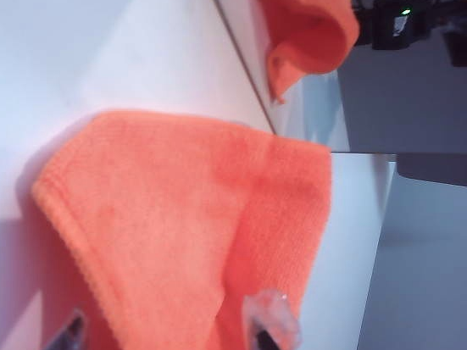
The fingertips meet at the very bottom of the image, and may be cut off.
How far apart are the fingertips and the cloth near <313, 28>? Answer in millimetres. Roughly is fine.
=> Around 256 millimetres
